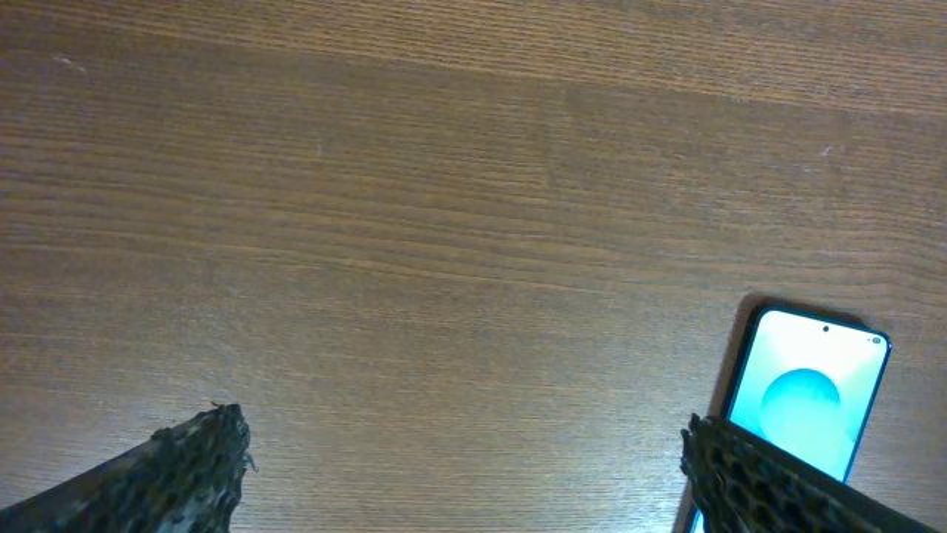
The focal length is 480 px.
the phone at (814, 357) horizontal offset from tool tip: 18.4 cm right
fingertip plane to the phone at (814, 357): 13.8 cm
